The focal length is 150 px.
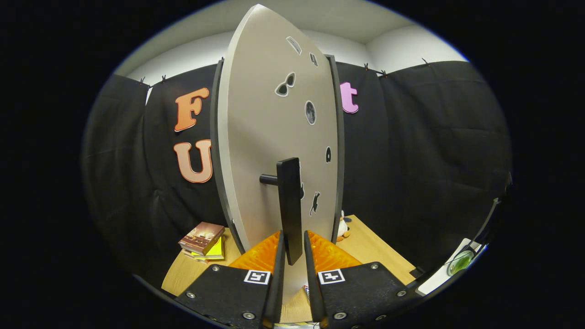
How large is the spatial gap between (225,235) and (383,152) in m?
1.325

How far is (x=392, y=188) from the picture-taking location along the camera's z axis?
1051 millimetres

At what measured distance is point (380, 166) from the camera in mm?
1061

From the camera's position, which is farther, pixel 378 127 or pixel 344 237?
pixel 378 127

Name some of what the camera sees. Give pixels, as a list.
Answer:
- shoe cabinet door [274,137]

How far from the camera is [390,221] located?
105.5 cm

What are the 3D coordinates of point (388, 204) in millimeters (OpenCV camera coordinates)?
(794, 332, 1089)

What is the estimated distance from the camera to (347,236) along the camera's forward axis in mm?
725

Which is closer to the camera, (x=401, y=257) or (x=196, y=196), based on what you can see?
(x=401, y=257)

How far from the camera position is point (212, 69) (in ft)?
2.208

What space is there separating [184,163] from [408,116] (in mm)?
1583

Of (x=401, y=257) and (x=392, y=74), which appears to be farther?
(x=392, y=74)

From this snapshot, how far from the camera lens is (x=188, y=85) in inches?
26.06

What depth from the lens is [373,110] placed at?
96.6 centimetres

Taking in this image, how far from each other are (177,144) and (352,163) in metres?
1.204

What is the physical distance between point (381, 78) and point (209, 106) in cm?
137.3

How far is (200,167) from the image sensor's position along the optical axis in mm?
776

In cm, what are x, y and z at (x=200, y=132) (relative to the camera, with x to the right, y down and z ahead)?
(-56.8, -25.5, 72.7)
